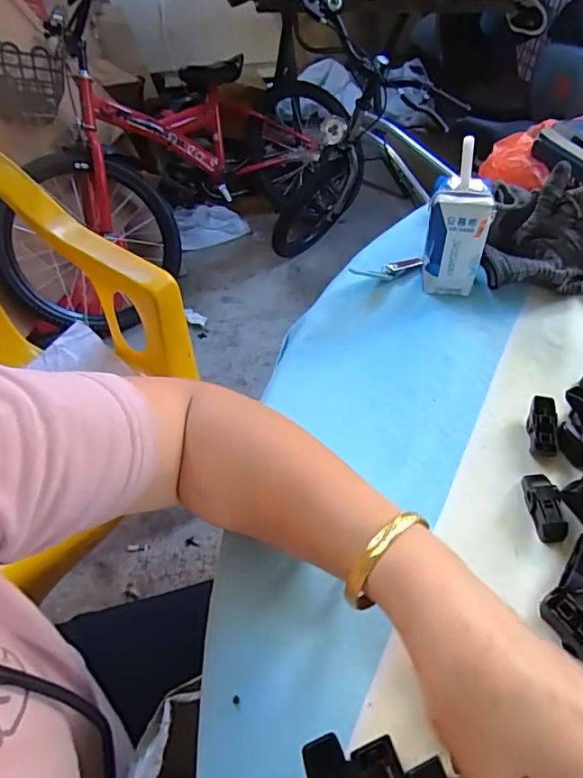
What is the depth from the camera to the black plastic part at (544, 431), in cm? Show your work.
Opposite edges: (541, 395), (541, 458)
True size parallel to the image plane: about 4.7 cm
Apparent size = 458 - 395 = 63 px
Focal length: about 520 px
Depth = focal length * true size / apparent size = 520 * 4.7 / 63 = 38.8 cm
